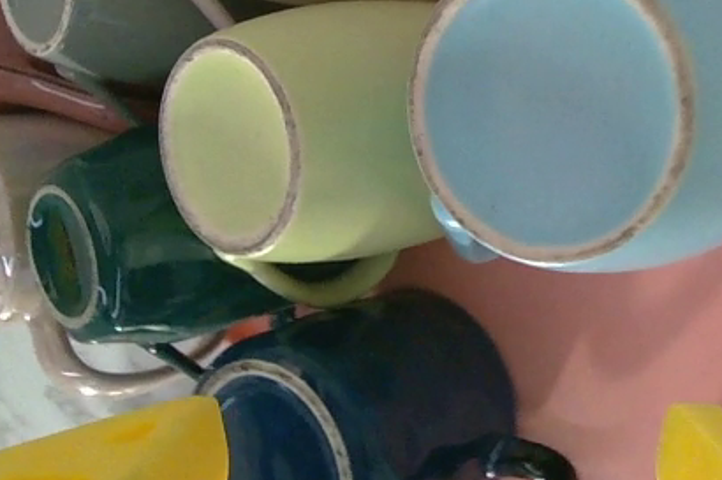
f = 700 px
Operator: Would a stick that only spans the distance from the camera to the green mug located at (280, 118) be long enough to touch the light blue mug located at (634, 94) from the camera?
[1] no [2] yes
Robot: 2
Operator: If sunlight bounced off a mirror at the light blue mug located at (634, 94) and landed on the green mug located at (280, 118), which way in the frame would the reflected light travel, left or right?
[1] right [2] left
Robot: 2
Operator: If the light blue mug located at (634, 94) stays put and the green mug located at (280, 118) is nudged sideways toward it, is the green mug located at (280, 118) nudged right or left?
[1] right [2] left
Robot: 1
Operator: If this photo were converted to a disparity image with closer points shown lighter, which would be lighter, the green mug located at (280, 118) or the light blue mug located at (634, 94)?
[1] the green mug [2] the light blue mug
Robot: 2
